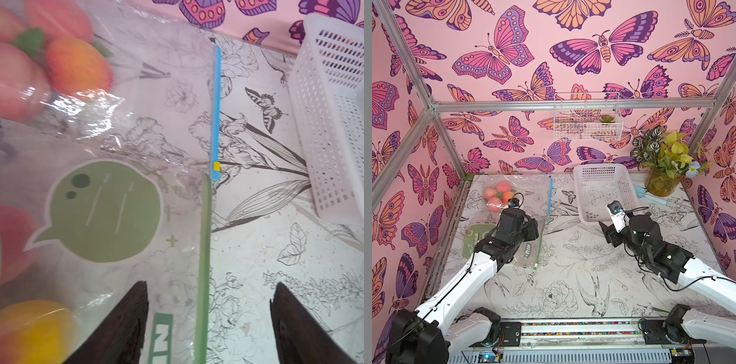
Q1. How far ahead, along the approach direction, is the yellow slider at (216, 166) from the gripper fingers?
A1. 21.8cm from the fingertips.

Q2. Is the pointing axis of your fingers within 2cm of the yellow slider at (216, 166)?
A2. nope

